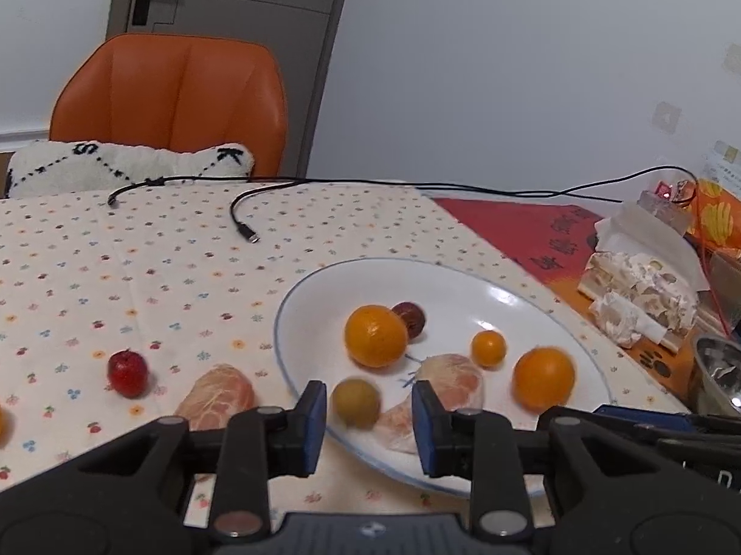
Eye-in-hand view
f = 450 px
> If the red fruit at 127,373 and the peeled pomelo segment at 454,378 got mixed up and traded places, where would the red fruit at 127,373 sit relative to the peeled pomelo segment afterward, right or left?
right
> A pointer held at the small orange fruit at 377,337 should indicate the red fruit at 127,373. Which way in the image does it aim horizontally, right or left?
left
